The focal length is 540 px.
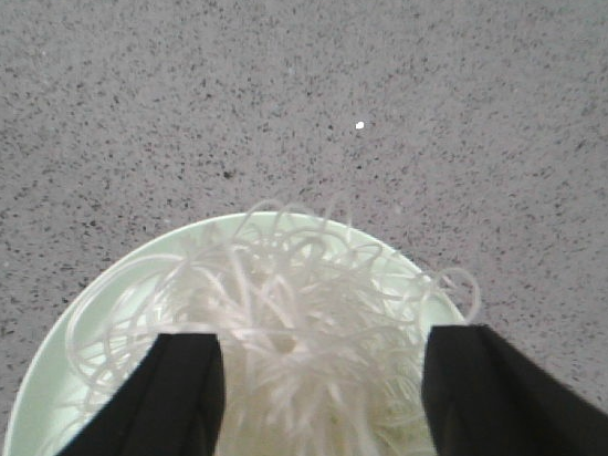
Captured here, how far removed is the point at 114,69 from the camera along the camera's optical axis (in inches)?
12.56

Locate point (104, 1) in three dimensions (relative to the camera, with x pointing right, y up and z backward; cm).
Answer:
(-12.7, 14.4, -34.9)

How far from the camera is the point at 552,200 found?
28.7 centimetres

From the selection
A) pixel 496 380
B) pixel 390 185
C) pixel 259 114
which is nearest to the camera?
pixel 496 380

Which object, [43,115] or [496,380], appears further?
[43,115]

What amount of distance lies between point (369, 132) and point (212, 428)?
22.7 centimetres

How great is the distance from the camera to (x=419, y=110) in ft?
1.035

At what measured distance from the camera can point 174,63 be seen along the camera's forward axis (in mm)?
324

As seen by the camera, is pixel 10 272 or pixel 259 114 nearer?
pixel 10 272

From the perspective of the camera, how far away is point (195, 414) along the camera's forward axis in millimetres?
88

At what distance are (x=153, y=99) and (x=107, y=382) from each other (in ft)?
0.530

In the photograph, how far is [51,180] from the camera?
0.911ft

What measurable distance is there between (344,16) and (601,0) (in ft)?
0.601

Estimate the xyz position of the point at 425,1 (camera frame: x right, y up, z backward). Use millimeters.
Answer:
(82, 152, -366)

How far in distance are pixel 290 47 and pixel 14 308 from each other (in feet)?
0.690

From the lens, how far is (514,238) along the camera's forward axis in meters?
0.274

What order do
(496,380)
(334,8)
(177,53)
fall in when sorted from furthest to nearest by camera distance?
(334,8) → (177,53) → (496,380)

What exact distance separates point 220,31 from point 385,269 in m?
0.192

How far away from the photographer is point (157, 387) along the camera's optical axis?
9.2 cm

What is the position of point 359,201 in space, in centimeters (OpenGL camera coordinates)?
(2.9, 1.3, -28.0)

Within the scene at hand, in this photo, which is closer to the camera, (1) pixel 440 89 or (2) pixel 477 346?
(2) pixel 477 346

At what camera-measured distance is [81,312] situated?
223 mm

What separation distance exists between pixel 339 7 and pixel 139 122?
154 mm
